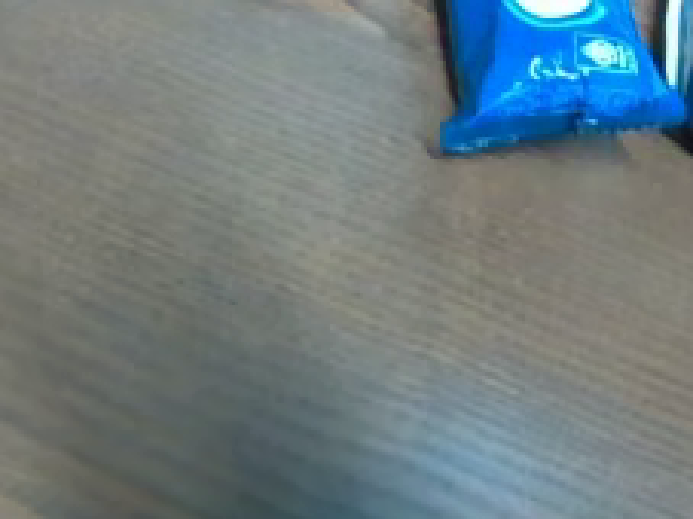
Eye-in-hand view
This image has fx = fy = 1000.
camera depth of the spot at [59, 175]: 238mm
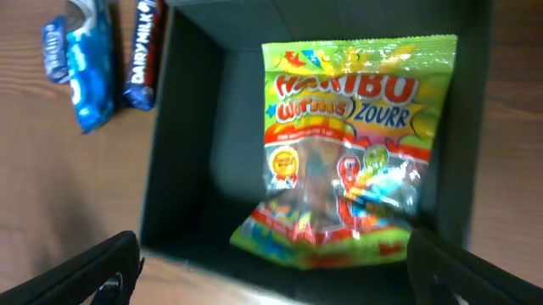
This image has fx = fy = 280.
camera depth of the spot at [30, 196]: 365mm
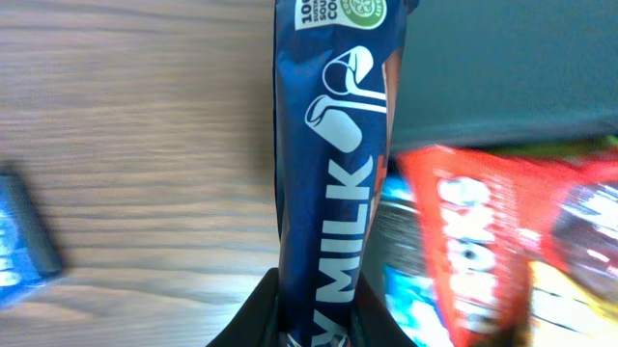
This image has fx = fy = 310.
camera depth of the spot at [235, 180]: 216mm
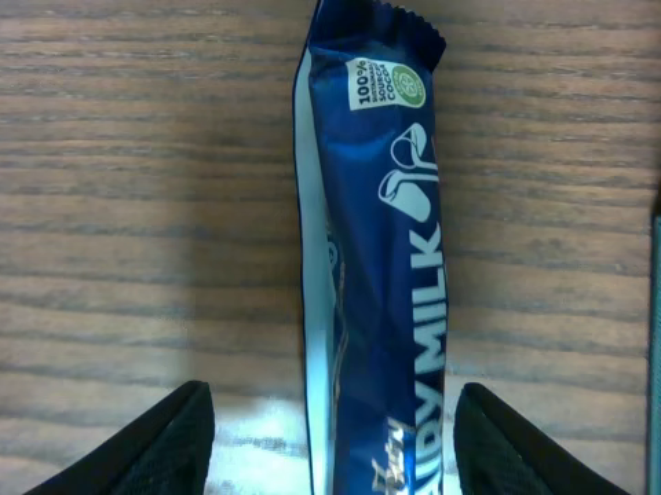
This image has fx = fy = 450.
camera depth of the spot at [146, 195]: 120mm
